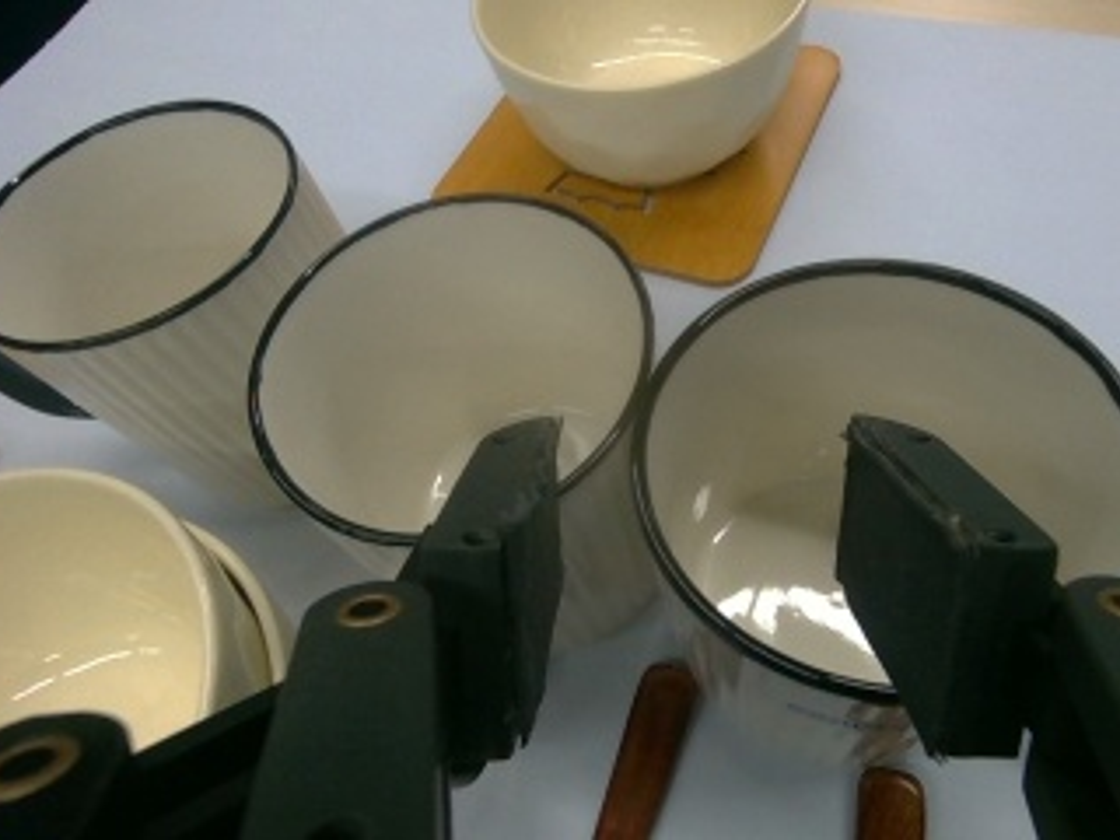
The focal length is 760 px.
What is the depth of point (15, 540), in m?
0.174
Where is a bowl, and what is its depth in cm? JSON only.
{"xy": [624, 92], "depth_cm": 23.6}
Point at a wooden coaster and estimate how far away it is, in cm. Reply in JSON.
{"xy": [691, 225], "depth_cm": 29.0}
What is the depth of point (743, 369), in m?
0.170
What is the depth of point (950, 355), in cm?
16.3
